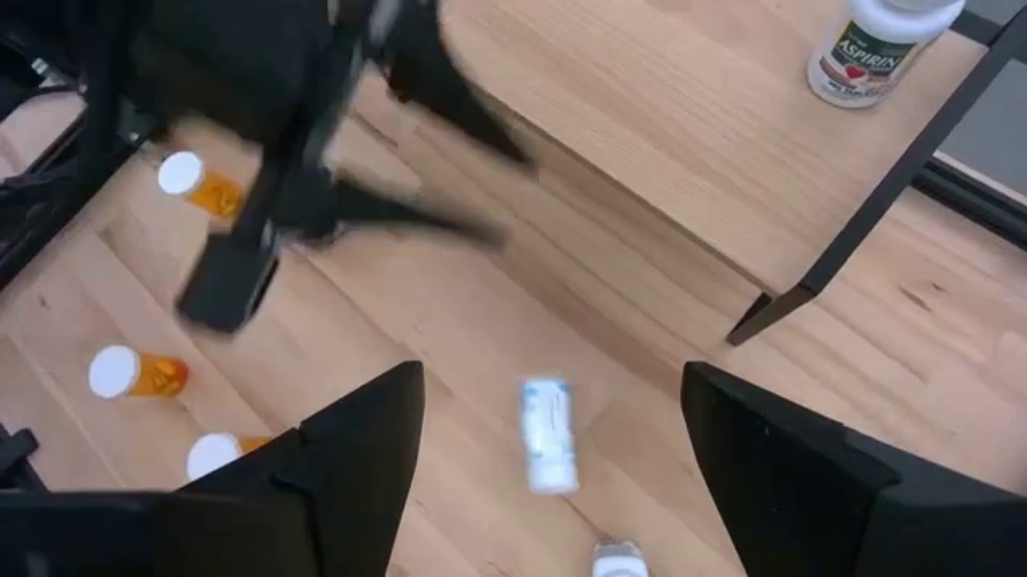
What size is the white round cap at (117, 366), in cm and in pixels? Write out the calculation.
True size ≈ 4.6 cm
Opposite edges: (93, 391), (133, 351)
Apparent size = √((133 - 93)² + (391 - 351)²) = 57 px
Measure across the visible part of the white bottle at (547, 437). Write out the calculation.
True size ≈ 8.5 cm
Opposite edges: (542, 379), (553, 492)
Apparent size = √((553 - 542)² + (492 - 379)²) = 114 px
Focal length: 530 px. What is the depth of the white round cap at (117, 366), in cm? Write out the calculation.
Distance from the camera = focal length × true size / apparent size = 530 × 4.6 / 57 = 42.8 cm
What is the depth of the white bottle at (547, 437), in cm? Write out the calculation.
Distance from the camera = focal length × true size / apparent size = 530 × 8.5 / 114 = 39.5 cm
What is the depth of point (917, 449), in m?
0.391
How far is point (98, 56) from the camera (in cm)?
16.2
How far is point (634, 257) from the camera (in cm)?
46.4
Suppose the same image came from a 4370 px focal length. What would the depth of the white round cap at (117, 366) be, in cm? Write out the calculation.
Distance from the camera = focal length × true size / apparent size = 4370 × 4.6 / 57 = 352.7 cm
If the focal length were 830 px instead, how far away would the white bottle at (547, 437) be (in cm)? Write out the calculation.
Distance from the camera = focal length × true size / apparent size = 830 × 8.5 / 114 = 61.9 cm
